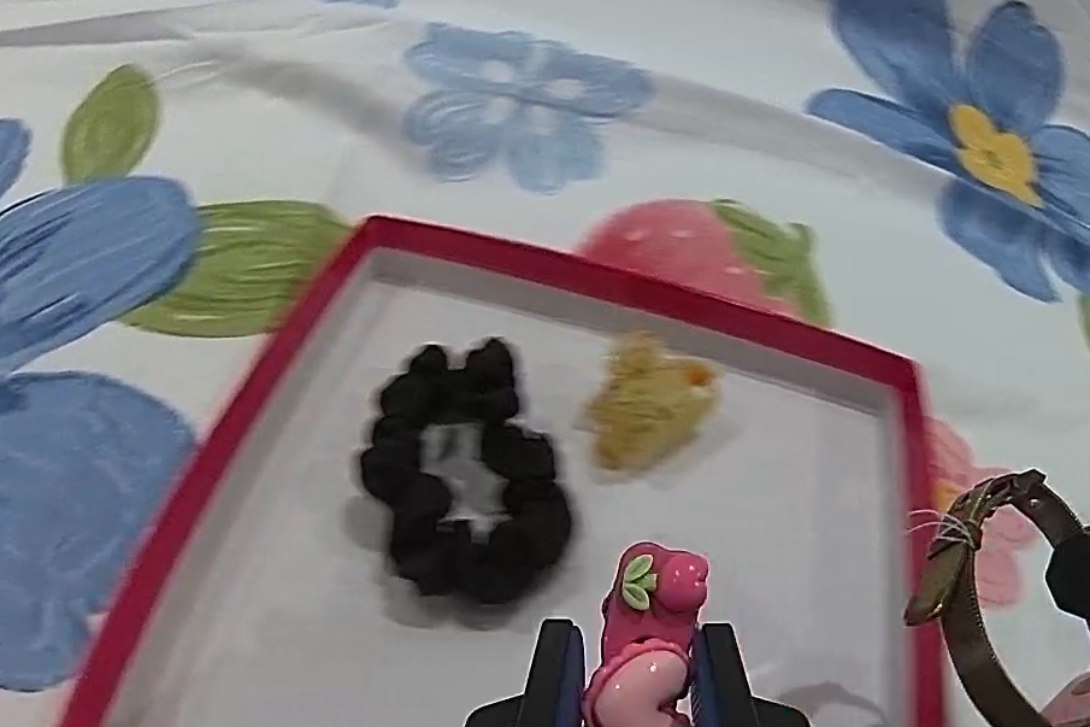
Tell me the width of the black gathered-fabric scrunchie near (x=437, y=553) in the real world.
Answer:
5.1 centimeters.
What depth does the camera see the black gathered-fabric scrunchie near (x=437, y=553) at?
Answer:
19.1 centimeters.
